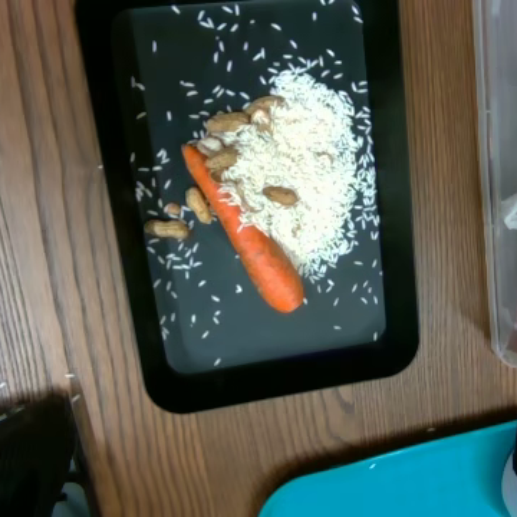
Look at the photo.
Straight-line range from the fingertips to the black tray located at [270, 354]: 25.3 cm.
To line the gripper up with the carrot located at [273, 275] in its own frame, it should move 1.5 cm to the left and 7.4 cm down.
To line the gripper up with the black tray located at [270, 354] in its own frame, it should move 1.9 cm to the left and 14.2 cm down.
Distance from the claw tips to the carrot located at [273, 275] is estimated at 21.7 cm.
